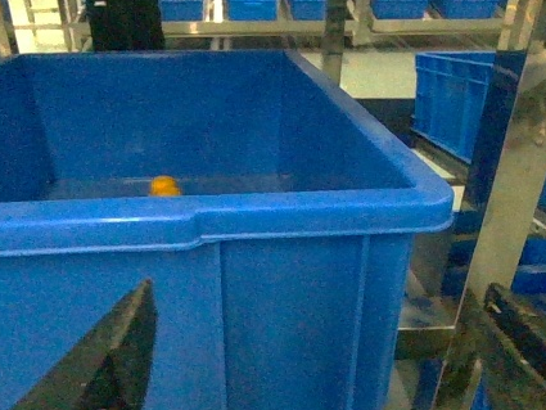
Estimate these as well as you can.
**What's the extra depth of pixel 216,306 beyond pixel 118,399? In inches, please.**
6.1 inches

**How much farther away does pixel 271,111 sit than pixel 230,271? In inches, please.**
17.3 inches

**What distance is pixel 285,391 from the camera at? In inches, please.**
10.7 inches

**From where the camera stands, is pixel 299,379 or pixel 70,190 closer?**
Pixel 299,379

